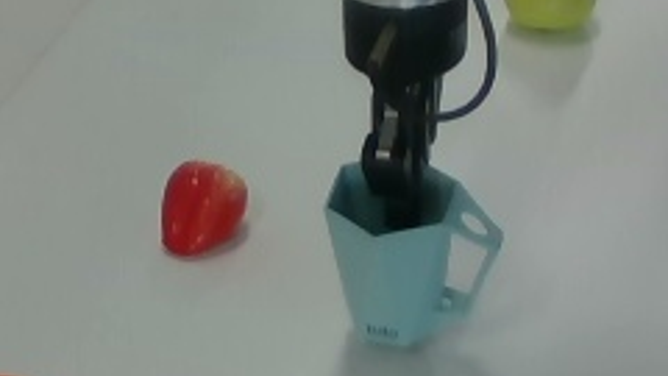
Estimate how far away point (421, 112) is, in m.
1.036
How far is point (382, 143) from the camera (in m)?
1.017
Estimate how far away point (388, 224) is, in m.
1.098
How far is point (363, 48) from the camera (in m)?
1.007
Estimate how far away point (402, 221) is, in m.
1.095
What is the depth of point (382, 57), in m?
1.001
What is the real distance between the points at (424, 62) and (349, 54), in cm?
4.9
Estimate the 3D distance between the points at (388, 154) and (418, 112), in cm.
4.2
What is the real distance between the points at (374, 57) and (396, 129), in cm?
4.8
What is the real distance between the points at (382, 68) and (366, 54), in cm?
1.3
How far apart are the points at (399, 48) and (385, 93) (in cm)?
3.2
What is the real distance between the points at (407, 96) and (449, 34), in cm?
4.5
